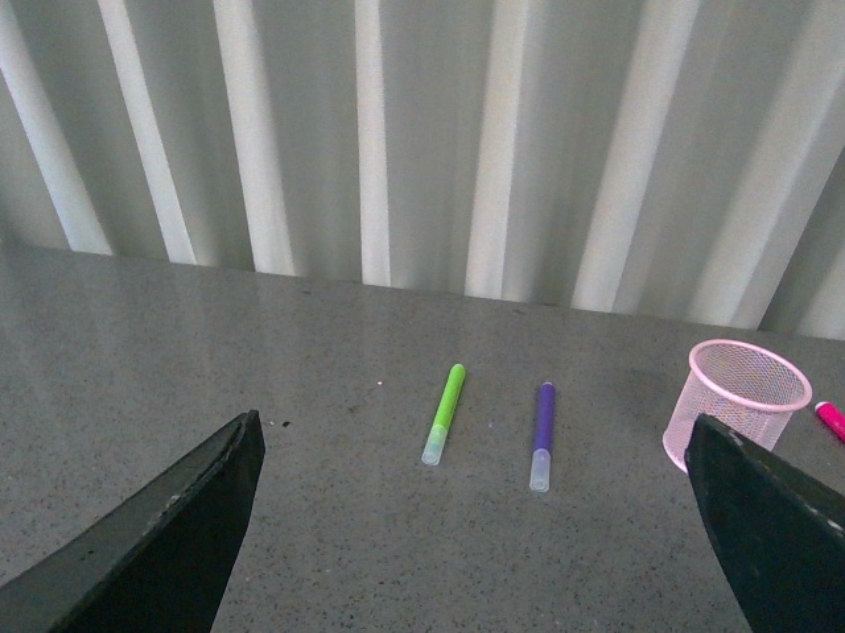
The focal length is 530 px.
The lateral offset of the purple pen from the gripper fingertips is 9.7 centimeters to the right.
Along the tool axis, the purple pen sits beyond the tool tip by 25.8 centimeters.
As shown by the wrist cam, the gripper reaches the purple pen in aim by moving down.
